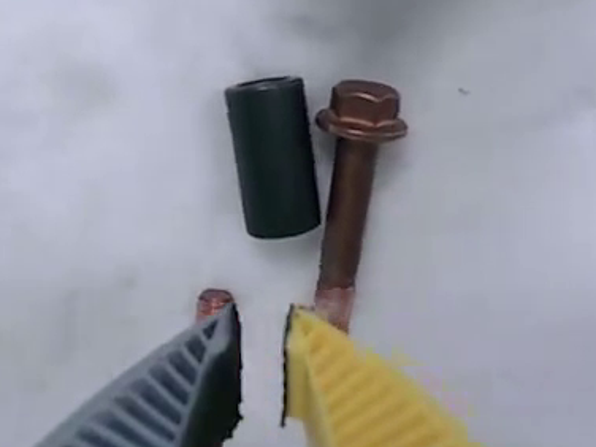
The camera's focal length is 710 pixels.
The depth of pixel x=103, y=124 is 0.170 metres.
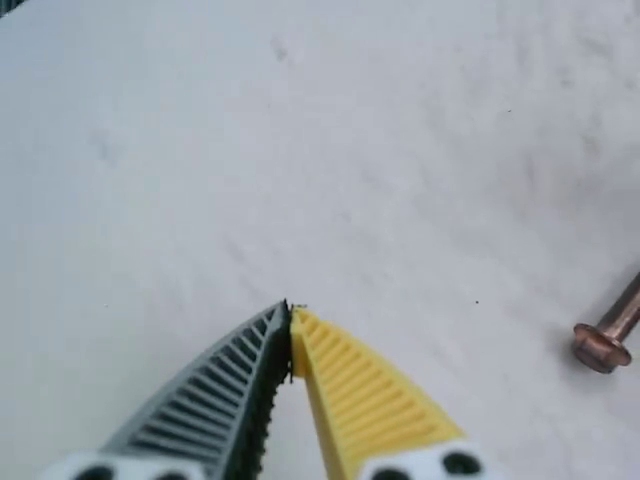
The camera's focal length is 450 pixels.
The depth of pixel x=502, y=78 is 0.224 metres.
